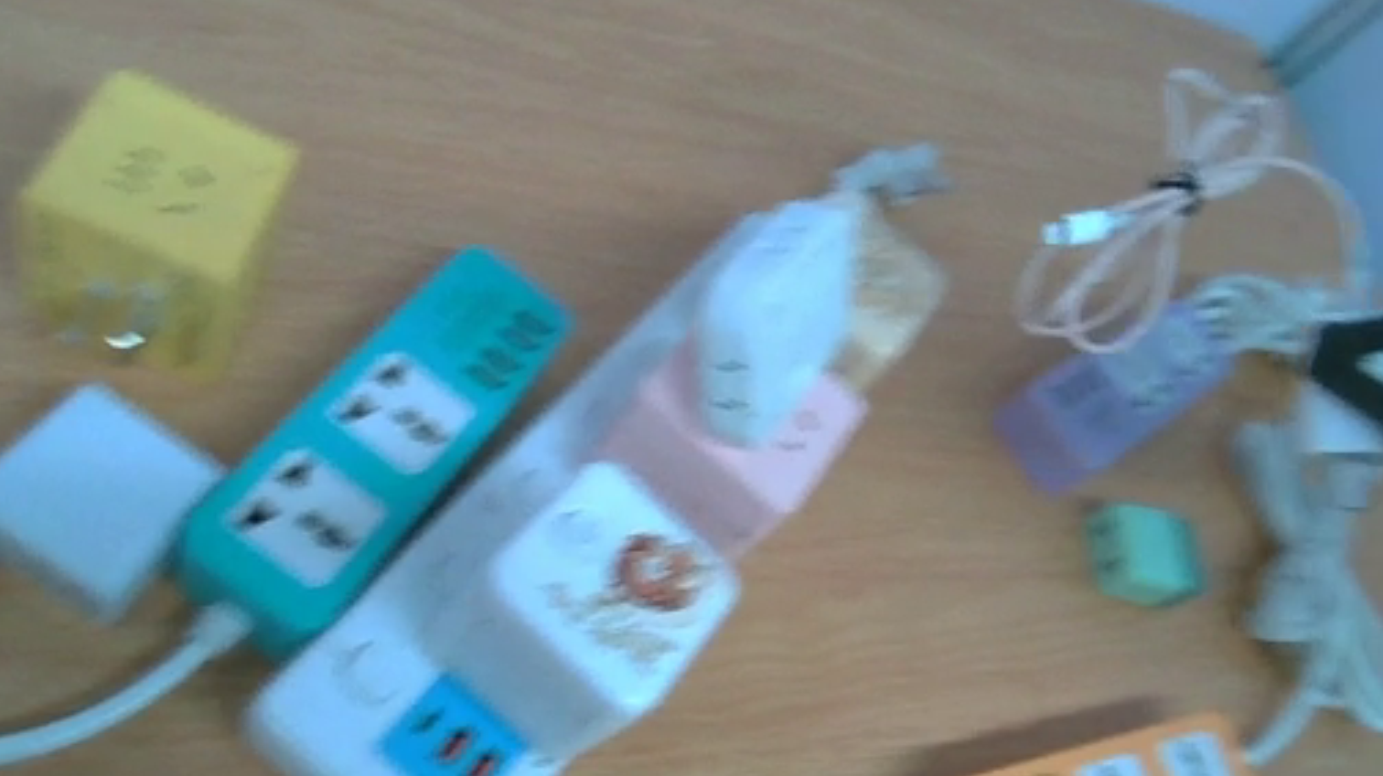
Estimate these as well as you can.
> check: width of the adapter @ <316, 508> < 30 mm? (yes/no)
no
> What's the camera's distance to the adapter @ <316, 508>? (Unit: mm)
316 mm
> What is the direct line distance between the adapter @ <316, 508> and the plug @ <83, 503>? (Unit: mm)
62 mm
